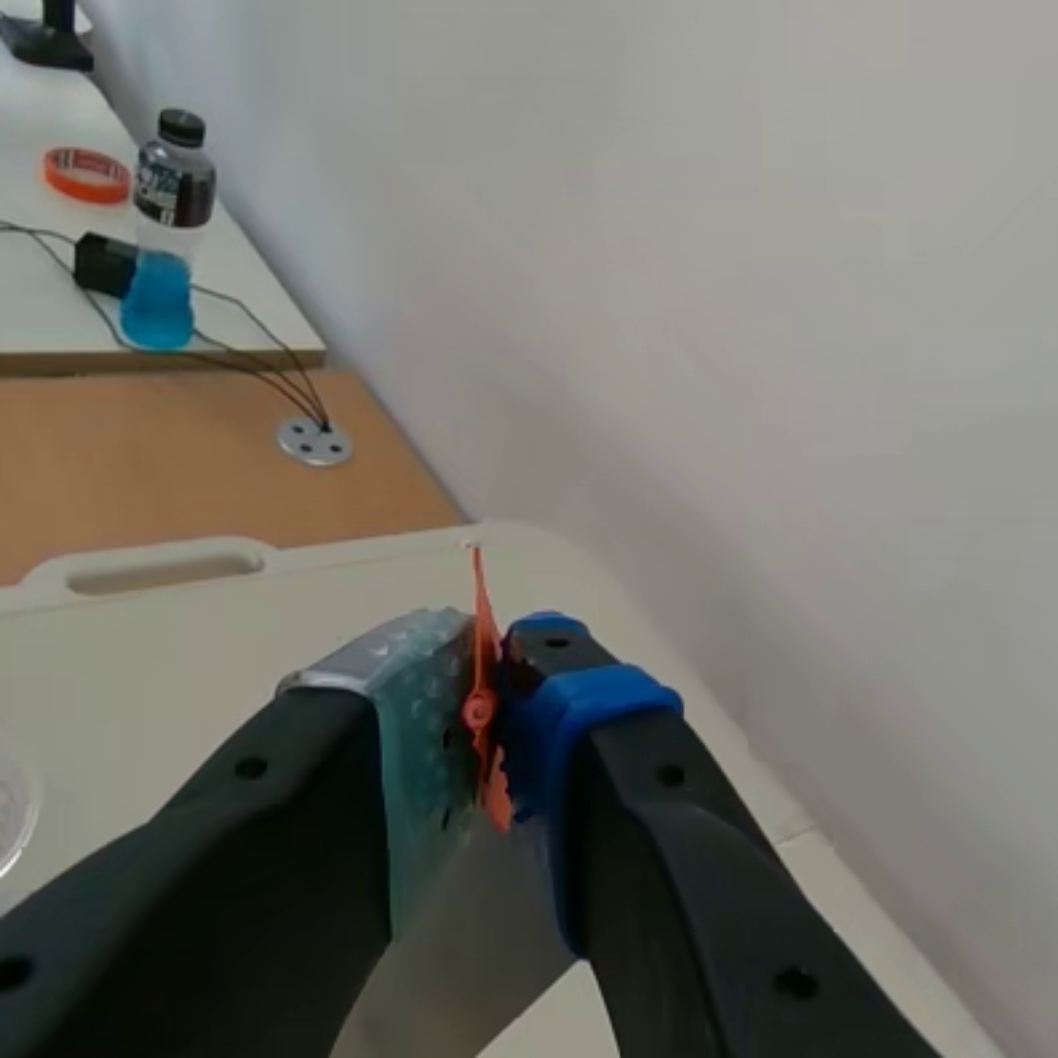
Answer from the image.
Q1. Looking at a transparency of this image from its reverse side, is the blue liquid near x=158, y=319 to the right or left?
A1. right

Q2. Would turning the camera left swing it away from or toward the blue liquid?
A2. toward

